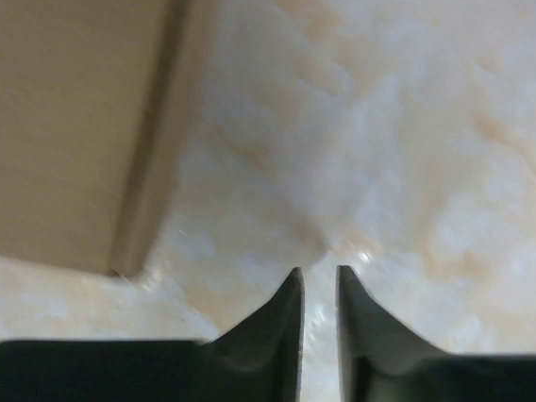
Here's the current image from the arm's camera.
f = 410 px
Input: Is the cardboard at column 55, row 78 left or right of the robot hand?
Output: Pretty sure it's left.
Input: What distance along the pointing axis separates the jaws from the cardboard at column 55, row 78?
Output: 1.4 in more.
